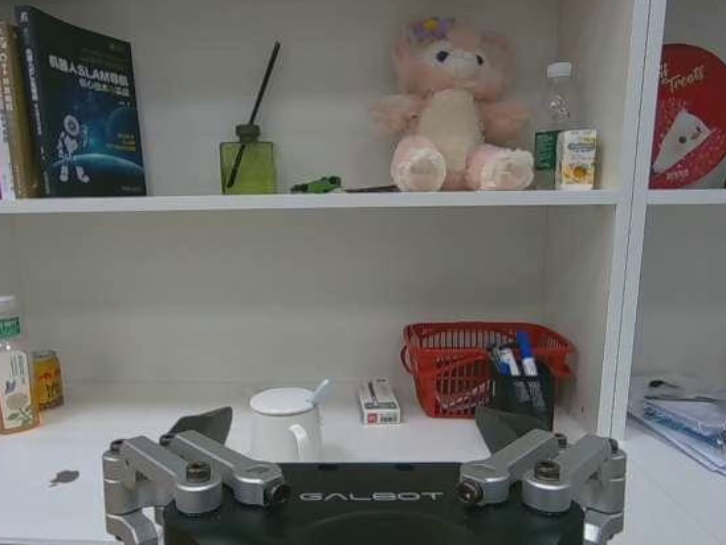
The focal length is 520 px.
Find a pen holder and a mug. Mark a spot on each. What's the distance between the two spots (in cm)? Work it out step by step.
Pen holder: pixel (518, 395), depth ≈ 67.9 cm
Mug: pixel (286, 417), depth ≈ 60.6 cm
Offset across the image ≈ 29.7 cm
Depth offset = 67.9 - 60.6 = 7.3 cm
Distance = sqrt(offset across the image^2 + depth offset^2) = sqrt(29.7^2 + 7.3^2) = 30.6 cm
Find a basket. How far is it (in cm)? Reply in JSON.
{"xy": [445, 356], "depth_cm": 76.4}
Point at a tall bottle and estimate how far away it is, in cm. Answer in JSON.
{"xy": [12, 403], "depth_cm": 76.3}
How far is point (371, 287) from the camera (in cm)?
93.6
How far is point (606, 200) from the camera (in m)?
0.664
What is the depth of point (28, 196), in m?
0.735
